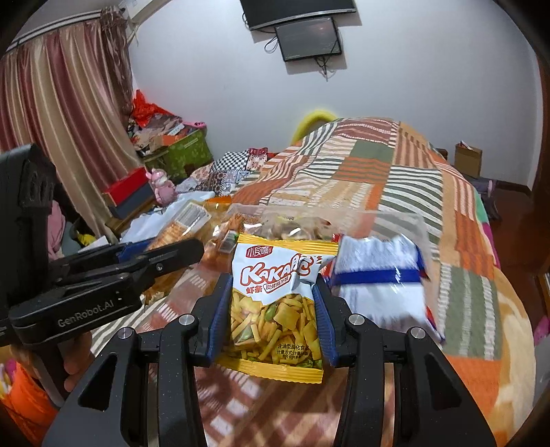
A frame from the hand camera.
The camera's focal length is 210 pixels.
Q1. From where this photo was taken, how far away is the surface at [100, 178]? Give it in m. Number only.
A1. 1.30

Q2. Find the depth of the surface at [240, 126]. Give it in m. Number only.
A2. 1.59

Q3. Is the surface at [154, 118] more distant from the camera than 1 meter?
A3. yes

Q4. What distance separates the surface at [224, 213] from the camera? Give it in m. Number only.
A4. 0.16

